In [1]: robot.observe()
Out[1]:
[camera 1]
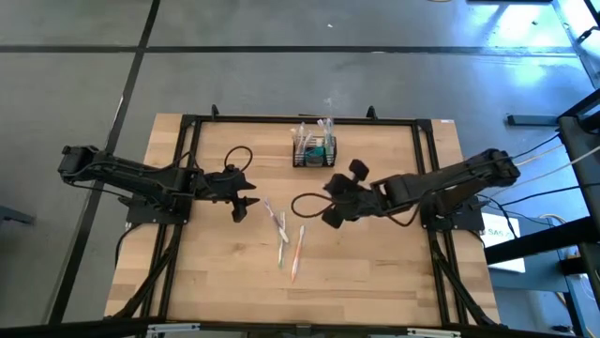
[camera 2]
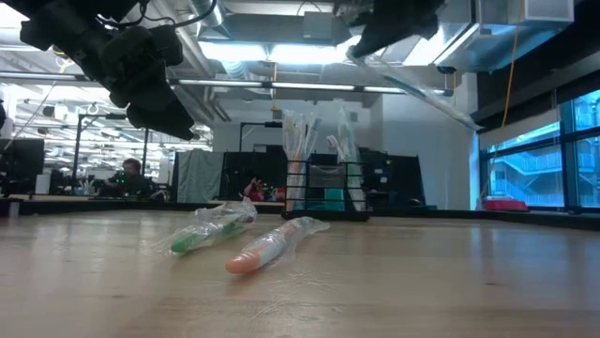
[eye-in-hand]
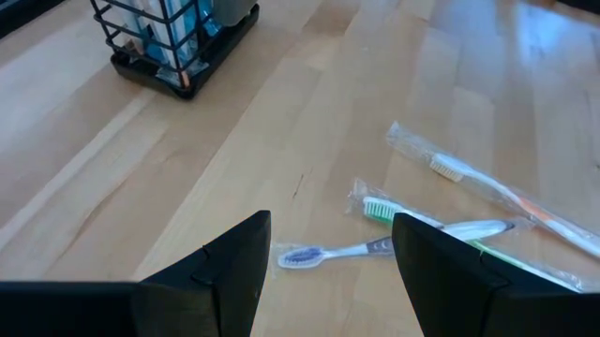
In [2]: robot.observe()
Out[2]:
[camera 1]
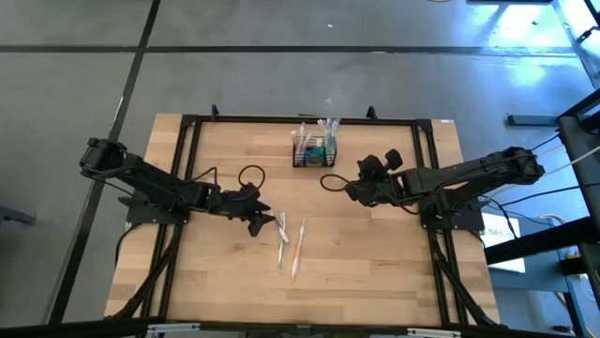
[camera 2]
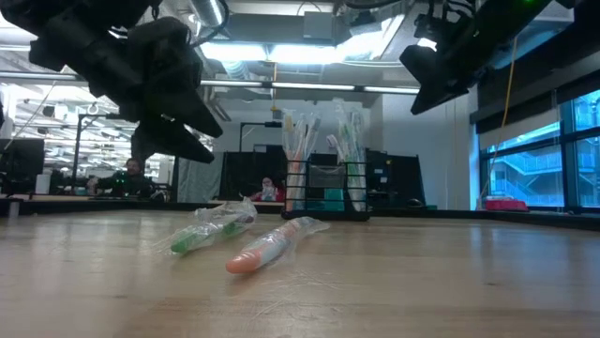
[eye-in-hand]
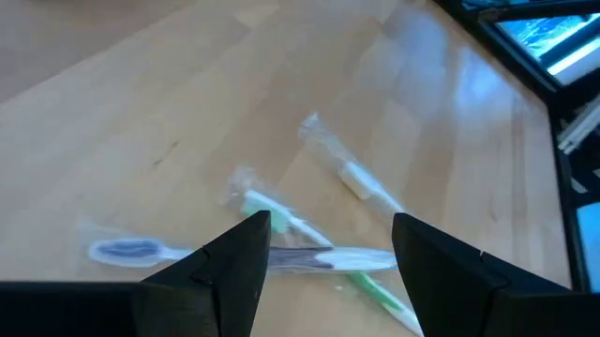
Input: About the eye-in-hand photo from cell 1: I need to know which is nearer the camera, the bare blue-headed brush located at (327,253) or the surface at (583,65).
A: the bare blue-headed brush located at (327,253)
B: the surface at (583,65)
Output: A: the bare blue-headed brush located at (327,253)
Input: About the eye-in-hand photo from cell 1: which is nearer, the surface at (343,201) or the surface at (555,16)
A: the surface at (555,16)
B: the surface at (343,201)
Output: B: the surface at (343,201)
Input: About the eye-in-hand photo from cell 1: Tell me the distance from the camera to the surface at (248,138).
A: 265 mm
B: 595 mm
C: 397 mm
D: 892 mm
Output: A: 265 mm
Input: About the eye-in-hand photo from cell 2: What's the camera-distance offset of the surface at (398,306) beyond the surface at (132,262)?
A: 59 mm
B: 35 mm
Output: A: 59 mm
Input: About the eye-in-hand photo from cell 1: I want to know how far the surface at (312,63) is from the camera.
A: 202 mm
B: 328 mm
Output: B: 328 mm
